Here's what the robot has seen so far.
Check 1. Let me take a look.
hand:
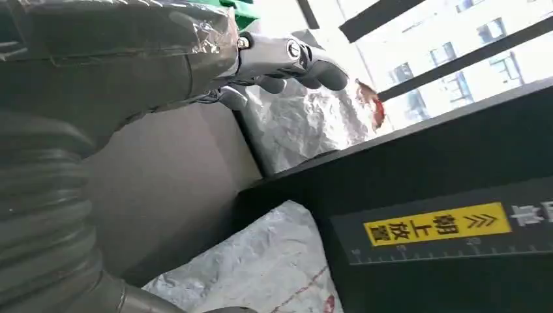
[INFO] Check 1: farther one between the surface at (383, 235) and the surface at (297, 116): The surface at (297, 116).
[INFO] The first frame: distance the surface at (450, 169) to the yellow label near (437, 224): 1.8 in.
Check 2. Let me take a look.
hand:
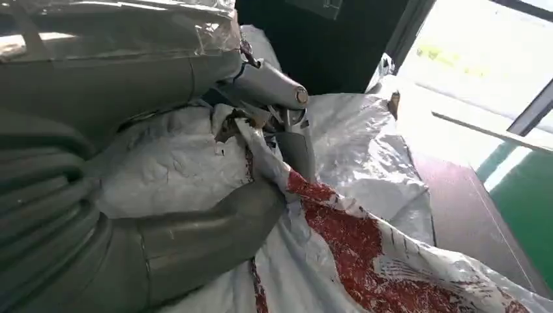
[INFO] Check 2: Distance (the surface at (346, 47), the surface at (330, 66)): 0.9 in.
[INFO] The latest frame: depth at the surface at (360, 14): 9.5 in.
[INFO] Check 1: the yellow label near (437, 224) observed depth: 8.3 in.
